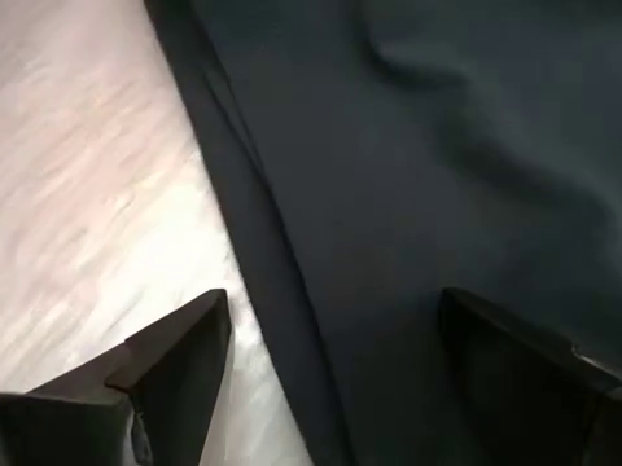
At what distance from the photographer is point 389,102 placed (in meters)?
0.127

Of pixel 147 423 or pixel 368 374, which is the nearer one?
pixel 147 423

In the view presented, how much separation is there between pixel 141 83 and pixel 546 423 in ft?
0.434

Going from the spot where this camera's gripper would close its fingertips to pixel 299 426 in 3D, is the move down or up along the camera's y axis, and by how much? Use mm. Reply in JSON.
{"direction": "down", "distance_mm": 29}

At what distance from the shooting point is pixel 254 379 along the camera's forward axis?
0.108 metres

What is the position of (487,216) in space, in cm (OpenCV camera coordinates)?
(5.0, -0.5, 12.0)

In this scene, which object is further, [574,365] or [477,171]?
[477,171]

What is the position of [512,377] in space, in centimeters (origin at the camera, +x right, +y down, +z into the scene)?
(3.7, 2.6, 7.7)

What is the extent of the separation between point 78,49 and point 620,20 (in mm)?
168

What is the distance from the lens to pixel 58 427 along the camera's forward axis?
4.2cm

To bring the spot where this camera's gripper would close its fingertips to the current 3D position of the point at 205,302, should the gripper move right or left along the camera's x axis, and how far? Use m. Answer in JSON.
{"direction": "left", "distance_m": 0.030}

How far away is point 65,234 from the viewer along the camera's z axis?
0.369ft

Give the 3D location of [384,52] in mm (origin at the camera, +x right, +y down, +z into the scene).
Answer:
(22, -54, 127)

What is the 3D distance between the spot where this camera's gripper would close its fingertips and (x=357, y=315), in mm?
6

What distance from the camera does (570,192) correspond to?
11.7 cm

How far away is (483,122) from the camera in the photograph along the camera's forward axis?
0.123 m

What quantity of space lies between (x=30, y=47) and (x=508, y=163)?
0.488 ft

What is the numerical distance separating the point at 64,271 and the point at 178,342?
57 millimetres

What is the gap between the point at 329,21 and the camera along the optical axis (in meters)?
0.131

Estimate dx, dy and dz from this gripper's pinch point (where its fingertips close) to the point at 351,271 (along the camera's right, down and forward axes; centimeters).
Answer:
(0.5, -1.0, 0.4)

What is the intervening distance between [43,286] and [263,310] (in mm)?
59

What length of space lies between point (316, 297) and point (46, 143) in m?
0.090

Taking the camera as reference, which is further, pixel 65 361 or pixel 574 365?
pixel 65 361

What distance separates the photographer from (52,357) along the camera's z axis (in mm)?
104

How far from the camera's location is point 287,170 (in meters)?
0.122
